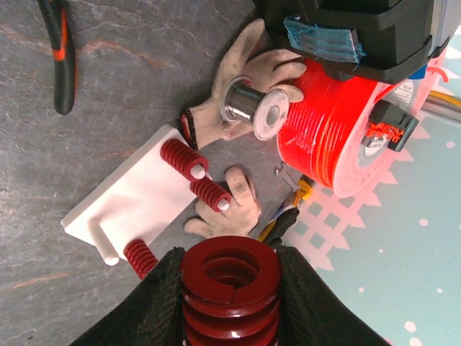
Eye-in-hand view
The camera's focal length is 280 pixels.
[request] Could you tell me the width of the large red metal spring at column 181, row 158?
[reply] Around 2.8 cm.
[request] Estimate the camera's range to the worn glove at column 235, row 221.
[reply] Around 46.5 cm.
